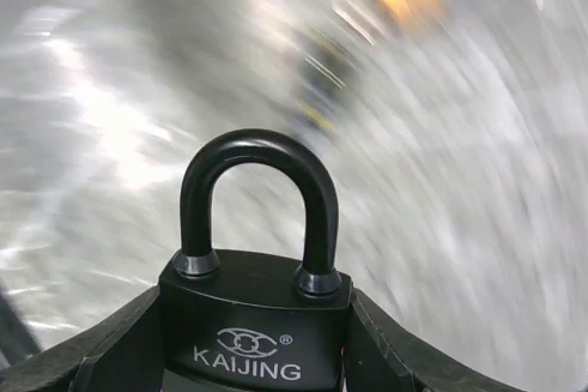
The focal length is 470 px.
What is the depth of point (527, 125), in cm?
26.3
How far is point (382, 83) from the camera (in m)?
0.26
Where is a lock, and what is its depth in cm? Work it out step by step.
Location: (255, 323)
Opposite edges: (163, 271), (351, 289)
Size in pixels = √((351 - 163)² + (289 - 271)²) = 189 px
Physical size ≈ 5.3 cm
Distance from the camera = focal length × physical size / size in pixels = 470 × 5.3 / 189 = 13.2 cm
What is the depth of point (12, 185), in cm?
27.9
